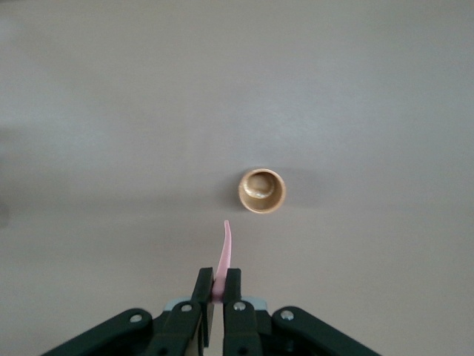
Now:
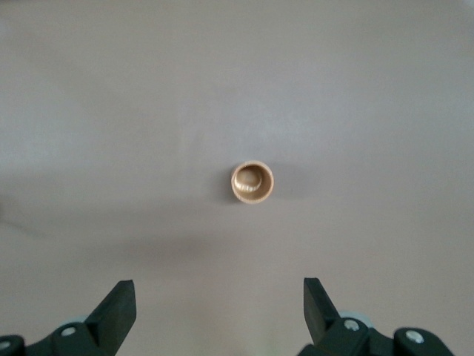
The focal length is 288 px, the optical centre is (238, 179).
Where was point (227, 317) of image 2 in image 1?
hidden
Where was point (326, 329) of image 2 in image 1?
on the gripper
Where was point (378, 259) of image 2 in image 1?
[401, 275]
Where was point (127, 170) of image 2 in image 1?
[133, 173]
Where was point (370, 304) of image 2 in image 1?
[391, 323]
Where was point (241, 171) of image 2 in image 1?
[252, 177]
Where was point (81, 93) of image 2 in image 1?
[86, 93]
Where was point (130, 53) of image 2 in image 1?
[136, 50]
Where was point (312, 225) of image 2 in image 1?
[328, 235]
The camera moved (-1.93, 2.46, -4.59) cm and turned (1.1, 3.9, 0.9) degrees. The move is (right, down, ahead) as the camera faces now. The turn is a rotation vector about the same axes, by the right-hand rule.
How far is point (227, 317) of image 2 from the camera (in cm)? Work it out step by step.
Match in image 1: hidden, so can't triangulate
Depth by eye: about 69.7 cm
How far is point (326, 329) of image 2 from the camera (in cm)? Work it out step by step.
Match in image 1: it moves with the camera, so can't triangulate
Depth by eye: about 11.2 cm
